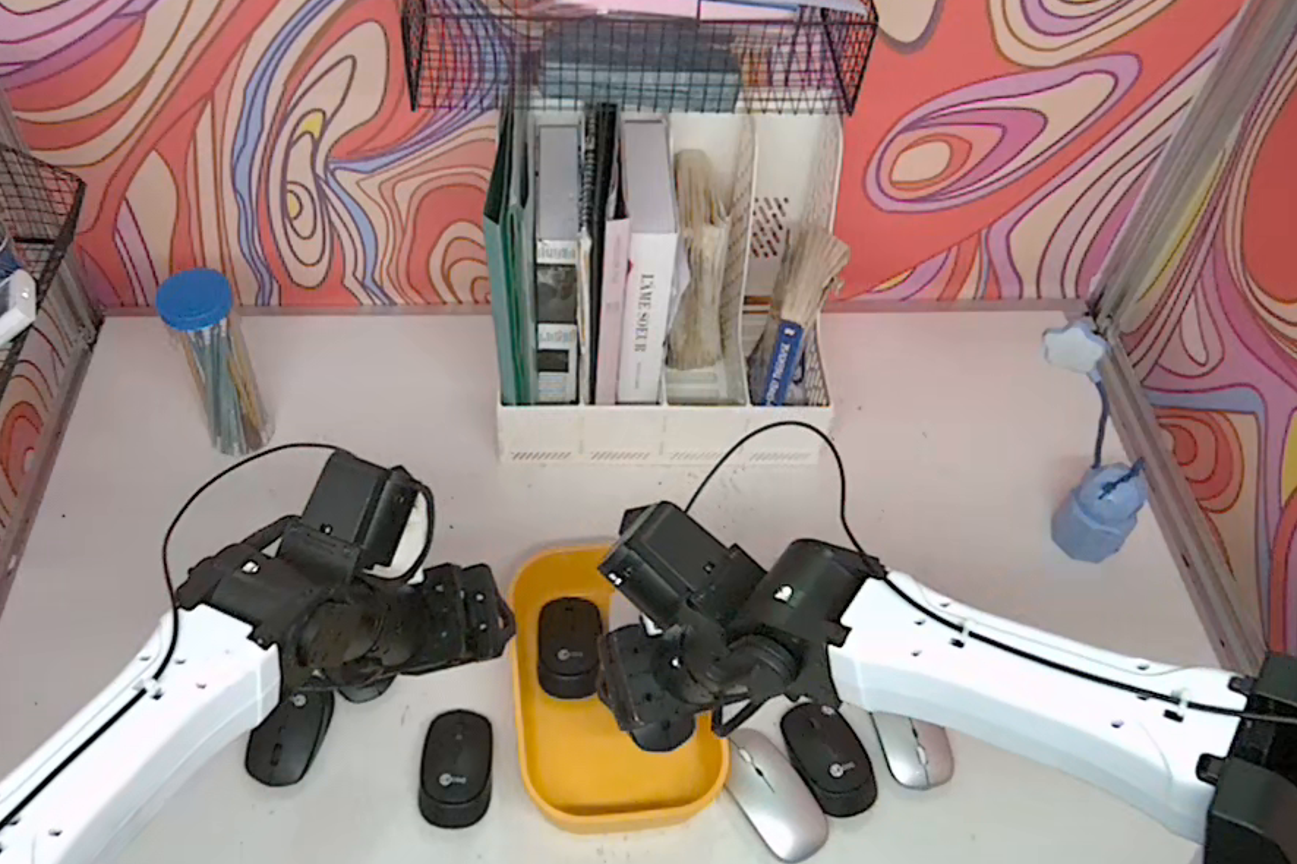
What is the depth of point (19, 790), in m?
0.46
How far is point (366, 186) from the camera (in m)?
1.15
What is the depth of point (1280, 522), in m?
0.99
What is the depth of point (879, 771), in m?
0.89
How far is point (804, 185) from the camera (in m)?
1.12
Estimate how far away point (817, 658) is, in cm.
55.8
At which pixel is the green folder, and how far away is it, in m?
(511, 226), 0.883 m
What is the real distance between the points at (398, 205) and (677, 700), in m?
0.66
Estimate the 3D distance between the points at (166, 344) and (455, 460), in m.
0.30
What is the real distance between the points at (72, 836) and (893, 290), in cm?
105.4
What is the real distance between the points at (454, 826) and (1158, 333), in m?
0.92
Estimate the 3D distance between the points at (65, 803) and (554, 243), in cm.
61.3
